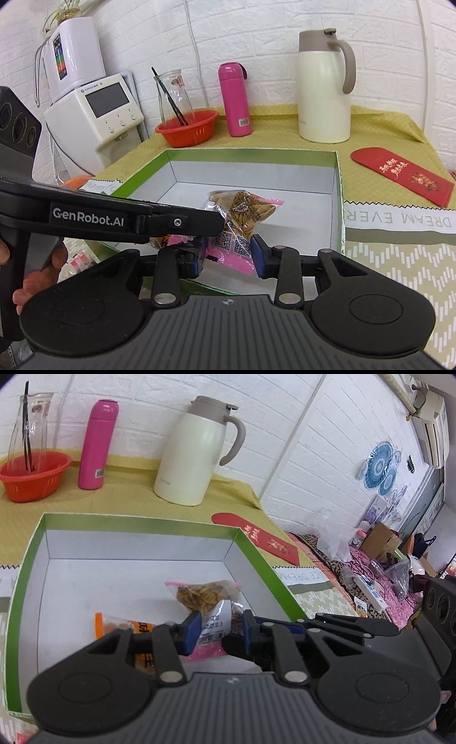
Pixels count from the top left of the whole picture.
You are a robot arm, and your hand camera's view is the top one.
<question>Does the pink flask at (235, 99) have a width larger than 100 mm?
(A) No (B) Yes</question>
<answer>(A)</answer>
